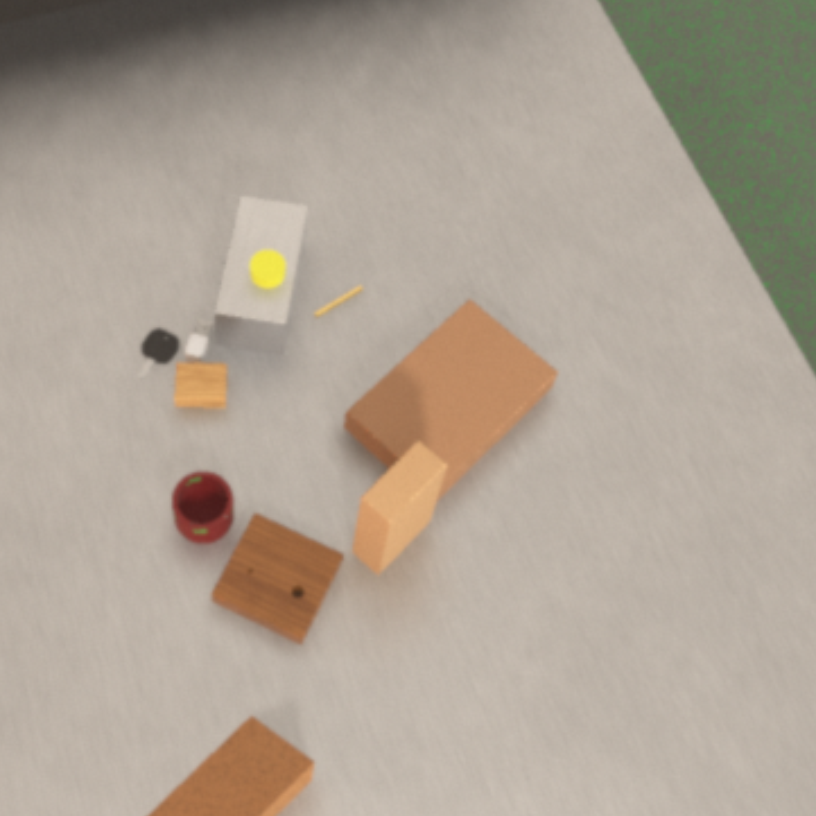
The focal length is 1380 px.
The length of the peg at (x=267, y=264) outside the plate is 1 cm.
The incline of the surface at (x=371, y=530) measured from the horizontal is 90 degrees.
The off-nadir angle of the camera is 26 degrees.
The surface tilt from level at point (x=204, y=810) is 44 degrees.
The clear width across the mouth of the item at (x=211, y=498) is 4 cm.
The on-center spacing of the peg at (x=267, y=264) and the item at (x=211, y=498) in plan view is 18 cm.
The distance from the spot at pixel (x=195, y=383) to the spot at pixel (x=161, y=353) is 4 cm.
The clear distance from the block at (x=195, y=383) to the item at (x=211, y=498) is 6 cm.
